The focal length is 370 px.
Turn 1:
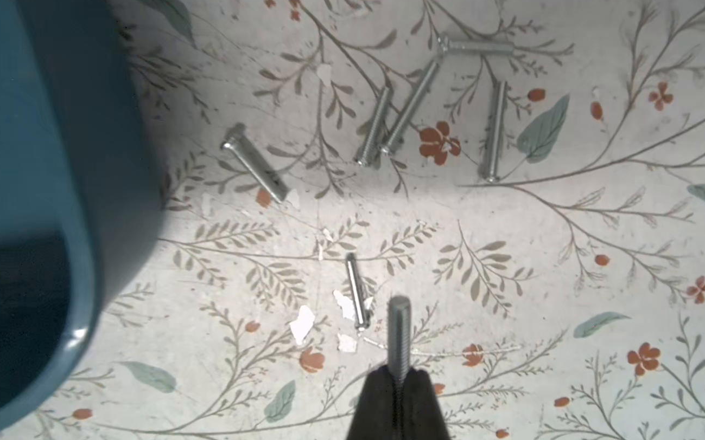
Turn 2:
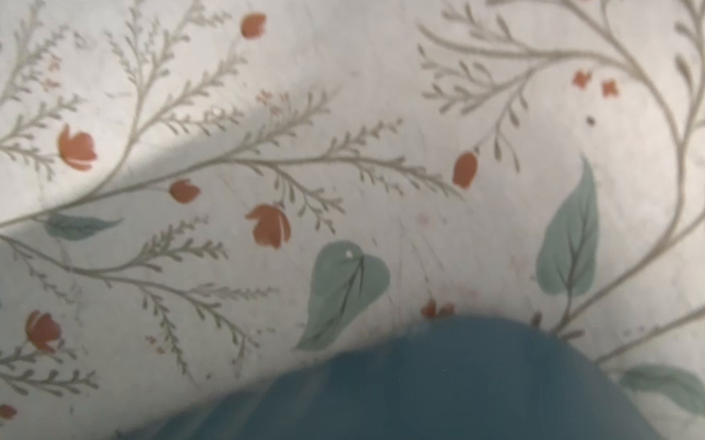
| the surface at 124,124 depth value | 11 cm. |
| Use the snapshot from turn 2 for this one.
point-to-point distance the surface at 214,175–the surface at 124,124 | 3 cm. |
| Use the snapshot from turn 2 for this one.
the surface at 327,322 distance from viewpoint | 11 cm. |
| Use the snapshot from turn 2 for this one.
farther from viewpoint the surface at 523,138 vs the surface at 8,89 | The surface at 8,89. |
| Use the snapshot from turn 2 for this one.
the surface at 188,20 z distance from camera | 10 cm. |
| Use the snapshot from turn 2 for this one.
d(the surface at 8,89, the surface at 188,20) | 6 cm. |
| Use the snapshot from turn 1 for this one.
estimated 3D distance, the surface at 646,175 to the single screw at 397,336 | 16 cm. |
